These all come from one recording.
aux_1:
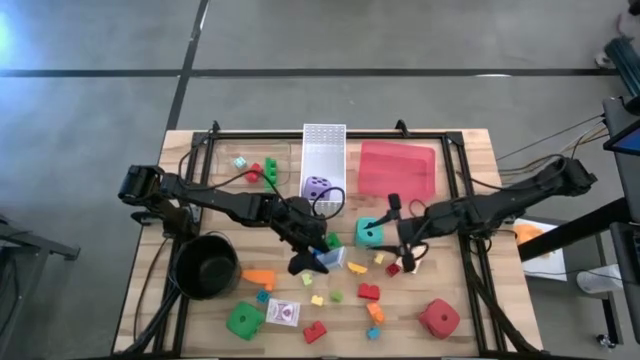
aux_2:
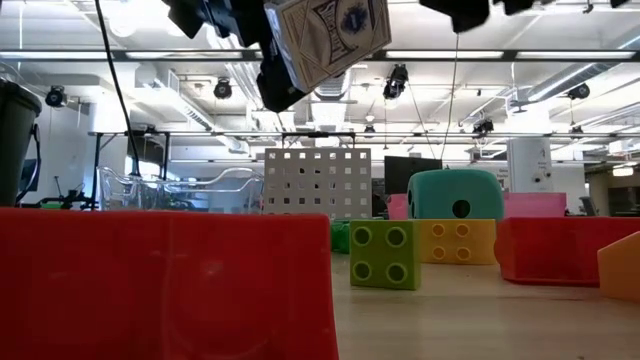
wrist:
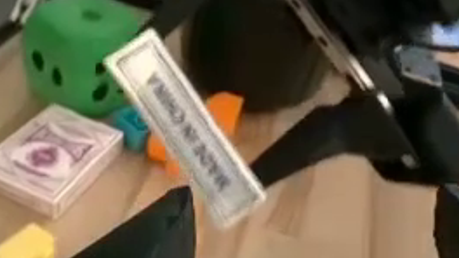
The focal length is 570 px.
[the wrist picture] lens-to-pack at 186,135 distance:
179 mm.
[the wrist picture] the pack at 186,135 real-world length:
65 mm.
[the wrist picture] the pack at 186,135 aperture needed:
18 mm.
